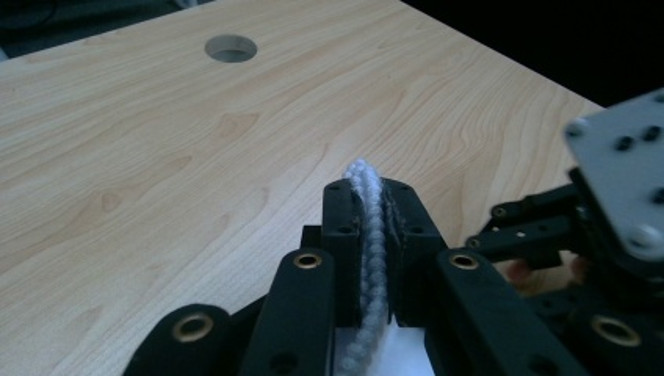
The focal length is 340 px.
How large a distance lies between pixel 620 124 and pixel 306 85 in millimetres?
241

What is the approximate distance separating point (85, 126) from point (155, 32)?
137 mm

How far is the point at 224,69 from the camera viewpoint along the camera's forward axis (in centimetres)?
31.2

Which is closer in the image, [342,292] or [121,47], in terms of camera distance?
[342,292]

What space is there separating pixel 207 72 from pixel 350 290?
285 millimetres

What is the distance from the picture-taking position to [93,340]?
0.168 m

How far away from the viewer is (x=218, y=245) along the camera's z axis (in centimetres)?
20.8

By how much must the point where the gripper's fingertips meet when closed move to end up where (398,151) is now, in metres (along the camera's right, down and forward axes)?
(0.045, -0.038, 0.168)

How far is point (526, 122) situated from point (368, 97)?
0.159m

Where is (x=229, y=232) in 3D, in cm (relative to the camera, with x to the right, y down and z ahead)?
(-6.5, 2.8, 21.4)

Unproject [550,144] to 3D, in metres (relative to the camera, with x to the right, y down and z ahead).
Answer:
(0.204, -0.041, 0.316)

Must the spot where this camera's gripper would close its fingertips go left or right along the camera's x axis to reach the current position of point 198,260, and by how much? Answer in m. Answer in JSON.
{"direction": "left", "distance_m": 0.089}

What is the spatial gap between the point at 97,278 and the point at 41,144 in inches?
4.58

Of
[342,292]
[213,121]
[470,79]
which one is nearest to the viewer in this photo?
[342,292]

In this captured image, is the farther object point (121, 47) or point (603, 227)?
point (121, 47)

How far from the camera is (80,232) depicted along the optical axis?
0.200 metres

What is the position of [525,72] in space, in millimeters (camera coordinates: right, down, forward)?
(222, -133, 389)

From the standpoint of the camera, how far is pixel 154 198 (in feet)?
0.725

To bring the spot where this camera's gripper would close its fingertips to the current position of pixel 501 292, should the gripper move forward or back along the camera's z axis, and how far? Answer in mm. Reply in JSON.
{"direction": "back", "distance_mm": 52}

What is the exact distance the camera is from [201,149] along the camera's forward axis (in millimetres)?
251

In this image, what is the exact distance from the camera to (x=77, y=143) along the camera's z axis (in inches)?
9.38

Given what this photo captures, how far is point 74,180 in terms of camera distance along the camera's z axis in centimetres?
22.0

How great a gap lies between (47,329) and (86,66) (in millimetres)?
222

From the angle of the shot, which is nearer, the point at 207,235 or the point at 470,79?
the point at 207,235

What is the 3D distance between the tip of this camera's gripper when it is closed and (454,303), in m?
0.055

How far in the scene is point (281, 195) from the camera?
0.238 metres

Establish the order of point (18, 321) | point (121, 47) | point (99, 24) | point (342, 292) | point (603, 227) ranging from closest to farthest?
point (342, 292) → point (603, 227) → point (18, 321) → point (121, 47) → point (99, 24)
